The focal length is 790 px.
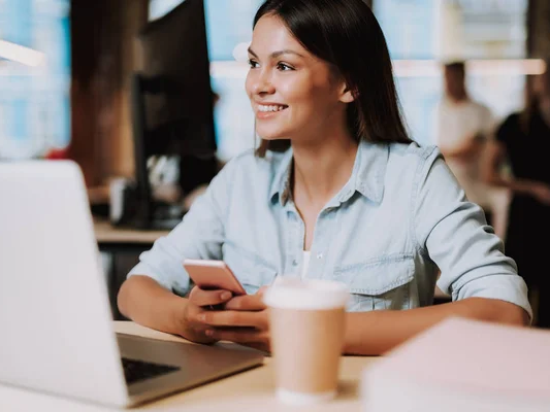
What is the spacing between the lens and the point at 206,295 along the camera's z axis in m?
1.14

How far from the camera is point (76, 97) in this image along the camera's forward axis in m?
6.27

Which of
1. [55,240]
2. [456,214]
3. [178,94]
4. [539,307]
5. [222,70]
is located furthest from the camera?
[222,70]

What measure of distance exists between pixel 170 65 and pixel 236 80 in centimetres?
412

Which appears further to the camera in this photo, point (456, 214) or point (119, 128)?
point (119, 128)

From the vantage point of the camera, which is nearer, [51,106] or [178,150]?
[178,150]

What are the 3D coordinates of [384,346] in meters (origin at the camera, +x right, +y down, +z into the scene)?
(0.16, 0.20, 1.13)

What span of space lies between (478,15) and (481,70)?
1.35 ft

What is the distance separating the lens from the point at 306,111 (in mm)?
1476

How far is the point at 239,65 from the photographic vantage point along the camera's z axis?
623 centimetres

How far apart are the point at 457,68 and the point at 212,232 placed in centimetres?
319

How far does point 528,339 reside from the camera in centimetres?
68

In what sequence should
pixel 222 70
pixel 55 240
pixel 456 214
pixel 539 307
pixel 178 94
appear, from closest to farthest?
1. pixel 55 240
2. pixel 456 214
3. pixel 178 94
4. pixel 539 307
5. pixel 222 70

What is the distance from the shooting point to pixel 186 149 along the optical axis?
2251mm

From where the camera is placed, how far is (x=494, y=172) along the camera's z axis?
3.92 m

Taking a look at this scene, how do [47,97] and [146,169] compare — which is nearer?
[146,169]

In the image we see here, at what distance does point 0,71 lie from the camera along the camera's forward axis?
6384mm

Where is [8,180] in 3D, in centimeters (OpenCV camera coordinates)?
(-26, -2, 78)

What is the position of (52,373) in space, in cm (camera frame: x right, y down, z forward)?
(-24, 18, 85)

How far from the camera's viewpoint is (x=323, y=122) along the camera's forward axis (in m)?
1.54

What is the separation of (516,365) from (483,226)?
748mm

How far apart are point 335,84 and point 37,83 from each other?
5.28m

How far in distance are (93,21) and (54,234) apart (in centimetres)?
585
